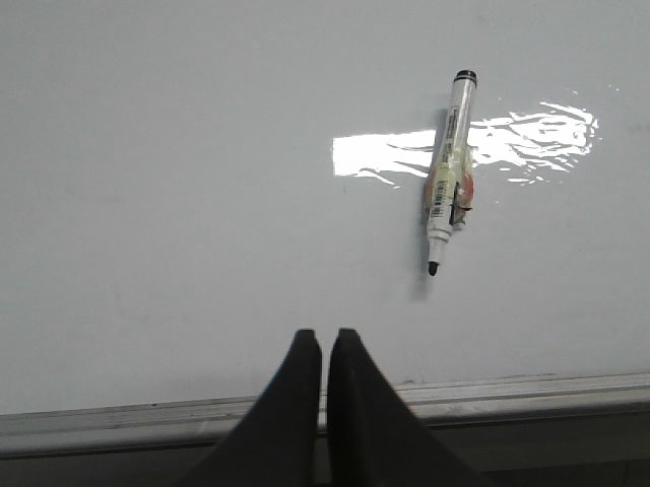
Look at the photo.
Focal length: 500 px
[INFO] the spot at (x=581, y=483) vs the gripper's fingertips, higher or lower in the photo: lower
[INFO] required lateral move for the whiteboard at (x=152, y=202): left
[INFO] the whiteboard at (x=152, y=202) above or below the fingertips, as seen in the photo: above
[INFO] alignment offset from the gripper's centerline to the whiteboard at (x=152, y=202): 10.5 centimeters left; 2.6 centimeters down
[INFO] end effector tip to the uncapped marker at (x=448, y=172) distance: 20.7 centimeters
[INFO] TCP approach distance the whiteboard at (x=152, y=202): 20.3 centimeters
